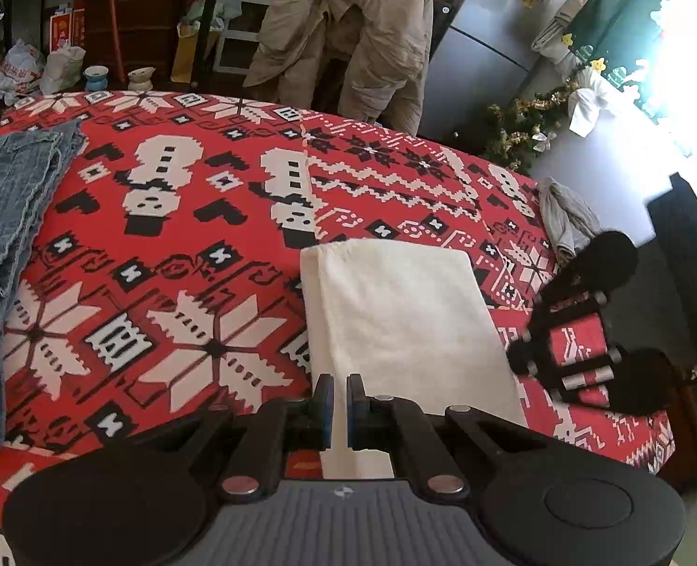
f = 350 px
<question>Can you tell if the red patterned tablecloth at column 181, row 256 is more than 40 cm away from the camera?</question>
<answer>no</answer>
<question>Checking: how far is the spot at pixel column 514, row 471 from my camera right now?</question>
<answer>~5.8 cm</answer>
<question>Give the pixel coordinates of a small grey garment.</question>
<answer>column 565, row 214</answer>
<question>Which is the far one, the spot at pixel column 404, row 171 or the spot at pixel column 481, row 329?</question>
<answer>the spot at pixel column 404, row 171</answer>
